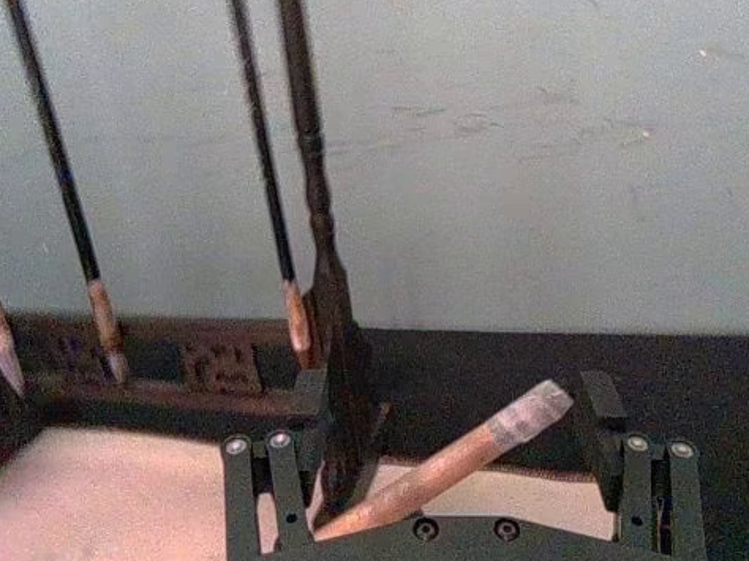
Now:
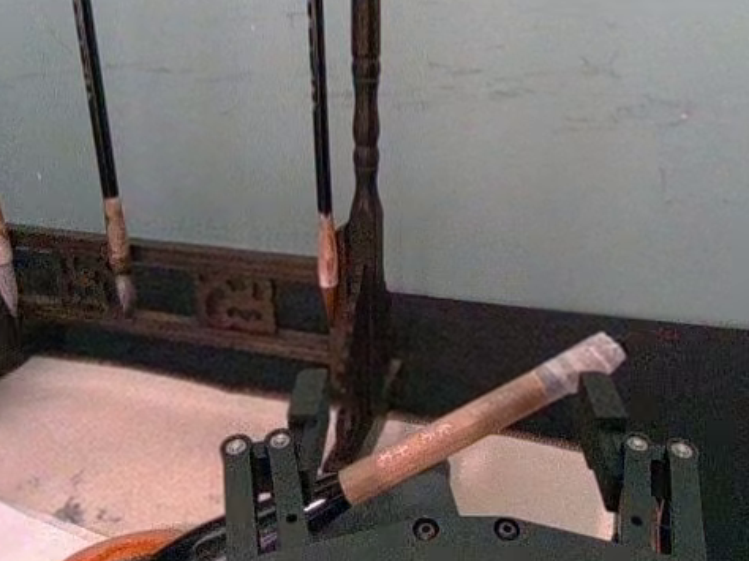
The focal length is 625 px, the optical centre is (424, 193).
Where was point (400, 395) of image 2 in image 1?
[391, 438]
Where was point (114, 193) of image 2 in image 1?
[96, 276]
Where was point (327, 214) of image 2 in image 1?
[292, 280]
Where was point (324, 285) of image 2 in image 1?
[298, 348]
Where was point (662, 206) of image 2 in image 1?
[638, 222]
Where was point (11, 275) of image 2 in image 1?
[14, 360]
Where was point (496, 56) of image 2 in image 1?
[458, 94]
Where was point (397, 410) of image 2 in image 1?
[388, 453]
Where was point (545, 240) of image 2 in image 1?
[529, 266]
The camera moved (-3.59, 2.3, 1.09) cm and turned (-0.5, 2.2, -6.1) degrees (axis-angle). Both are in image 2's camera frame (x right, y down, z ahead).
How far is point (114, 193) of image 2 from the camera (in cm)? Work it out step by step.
Same point in image 1: (96, 276)
Lens distortion: small
With the camera's turn undone = (96, 276) rotated by (0.5, -2.2, 6.1) degrees = (58, 235)
Disparity in x = 58 - 114 = -56 px
Pixels from centre = 58 - 424 = -366 px
Depth = (focal length × move right - pixels from centre × move ahead) / disparity = (625 × (-3.59) - (-366) × 1.09) / (-56) = (-2243.75 - (-398.94)) / (-56) = -1844.81 / (-56) = 32.9 cm
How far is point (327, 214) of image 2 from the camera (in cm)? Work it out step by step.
Same point in image 1: (292, 280)
Lens distortion: small
With the camera's turn undone = (292, 280) rotated by (0.5, -2.2, 6.1) degrees = (259, 259)
Disparity in x = 259 - 327 = -68 px
Pixels from centre = 259 - 424 = -165 px
Depth = (focal length × move right - pixels from centre × move ahead) / disparity = (625 × (-3.59) - (-165) × 1.09) / (-68) = (-2243.75 - (-179.85)) / (-68) = -2063.9 / (-68) = 30.4 cm
